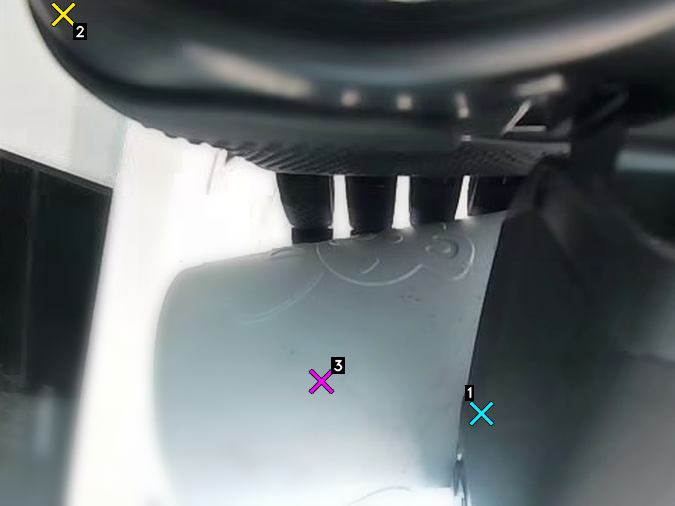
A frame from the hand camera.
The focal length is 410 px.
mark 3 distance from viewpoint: 8.5 centimeters
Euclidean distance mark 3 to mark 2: 6.9 centimeters
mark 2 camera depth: 5.2 centimeters
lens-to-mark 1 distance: 6.5 centimeters
